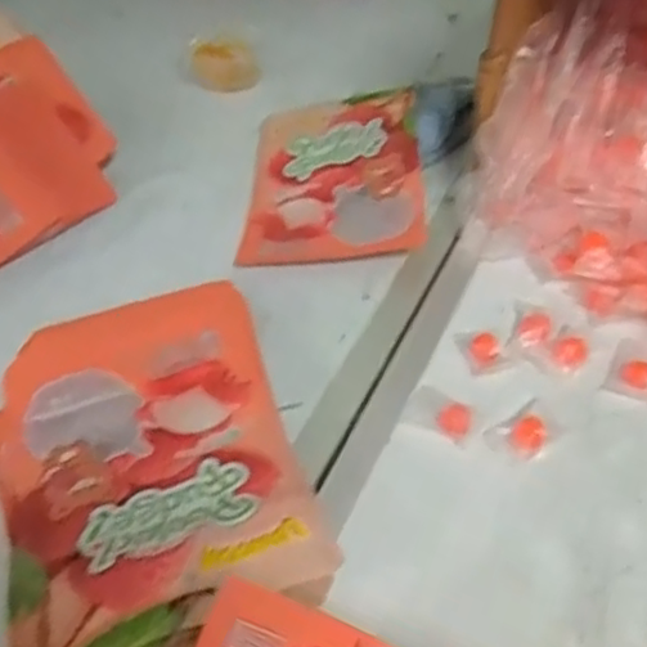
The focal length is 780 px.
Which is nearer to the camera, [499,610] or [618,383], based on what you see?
[499,610]

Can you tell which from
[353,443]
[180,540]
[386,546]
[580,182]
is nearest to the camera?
[180,540]

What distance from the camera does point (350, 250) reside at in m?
0.653

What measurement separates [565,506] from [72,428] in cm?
31.4

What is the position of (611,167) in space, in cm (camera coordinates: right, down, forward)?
(21.8, -11.8, 57.7)

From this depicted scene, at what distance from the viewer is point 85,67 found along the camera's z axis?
1.284 metres

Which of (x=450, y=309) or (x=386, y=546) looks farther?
(x=450, y=309)

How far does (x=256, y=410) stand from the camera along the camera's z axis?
20.83 inches

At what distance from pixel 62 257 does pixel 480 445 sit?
392 mm

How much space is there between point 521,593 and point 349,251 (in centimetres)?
30.4

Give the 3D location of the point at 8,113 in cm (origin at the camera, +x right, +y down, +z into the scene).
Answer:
(-29.2, -19.5, 72.7)

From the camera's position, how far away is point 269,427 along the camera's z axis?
0.521m

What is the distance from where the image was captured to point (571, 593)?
1.491 ft

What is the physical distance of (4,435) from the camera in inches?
20.93

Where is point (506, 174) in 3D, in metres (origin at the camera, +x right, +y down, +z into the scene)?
(0.141, -0.115, 0.593)

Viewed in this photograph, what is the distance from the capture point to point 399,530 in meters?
0.488

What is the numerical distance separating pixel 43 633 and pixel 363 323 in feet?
0.996

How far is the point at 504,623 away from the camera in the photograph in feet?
1.469

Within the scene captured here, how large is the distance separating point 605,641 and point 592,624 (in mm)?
10

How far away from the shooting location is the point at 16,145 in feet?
2.346

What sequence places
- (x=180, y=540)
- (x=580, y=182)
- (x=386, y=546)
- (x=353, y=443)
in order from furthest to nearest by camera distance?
(x=580, y=182) > (x=353, y=443) > (x=386, y=546) > (x=180, y=540)

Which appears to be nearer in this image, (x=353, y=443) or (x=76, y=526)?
(x=76, y=526)
